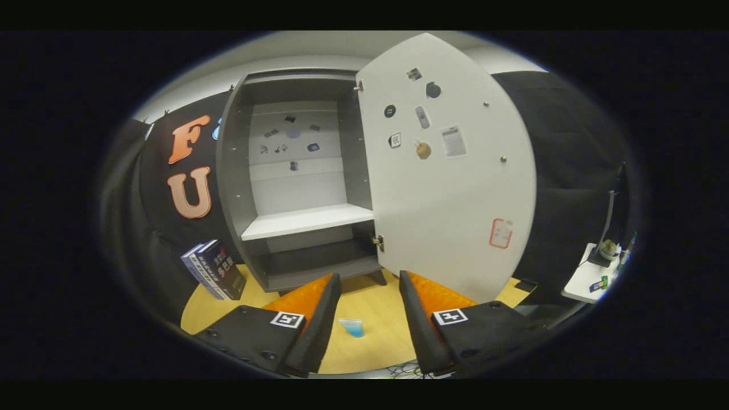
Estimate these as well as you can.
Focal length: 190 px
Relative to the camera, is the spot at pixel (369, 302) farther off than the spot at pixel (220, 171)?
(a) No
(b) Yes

(b)

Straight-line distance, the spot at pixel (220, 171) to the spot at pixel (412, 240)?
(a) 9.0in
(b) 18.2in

(b)

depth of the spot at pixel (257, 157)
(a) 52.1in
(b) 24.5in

(b)

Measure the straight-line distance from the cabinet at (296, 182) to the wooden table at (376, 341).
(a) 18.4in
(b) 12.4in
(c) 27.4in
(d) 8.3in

(c)

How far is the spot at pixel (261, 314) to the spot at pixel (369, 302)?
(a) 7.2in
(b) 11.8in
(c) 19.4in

(c)

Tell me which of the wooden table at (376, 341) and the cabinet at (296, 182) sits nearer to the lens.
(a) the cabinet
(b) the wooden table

(b)

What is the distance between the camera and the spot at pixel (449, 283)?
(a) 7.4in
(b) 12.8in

(b)

